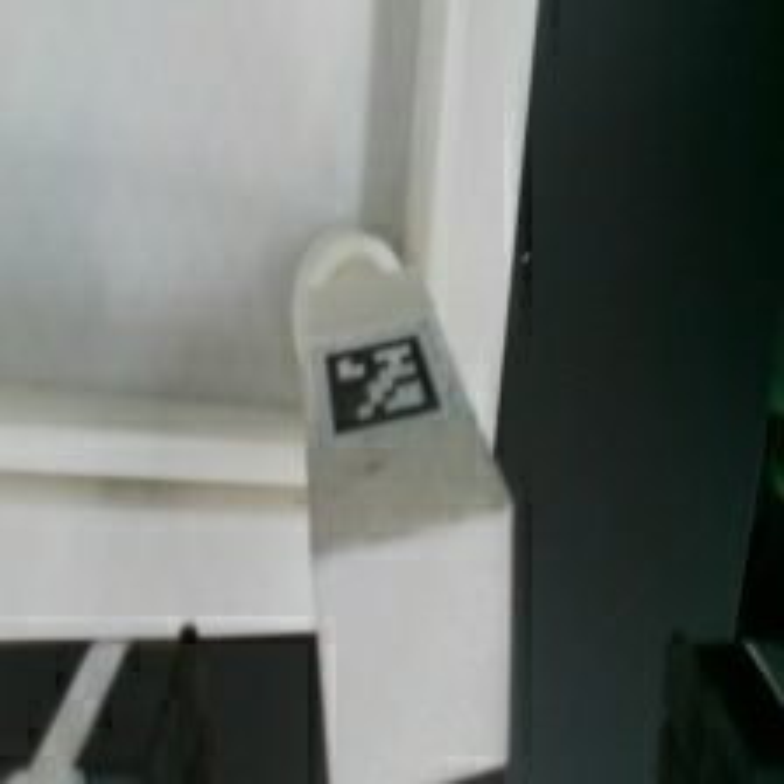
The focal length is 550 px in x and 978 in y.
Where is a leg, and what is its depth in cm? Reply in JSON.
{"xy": [379, 439], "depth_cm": 9.7}
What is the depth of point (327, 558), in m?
0.080
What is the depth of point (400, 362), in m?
0.112
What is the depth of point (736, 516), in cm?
24.9
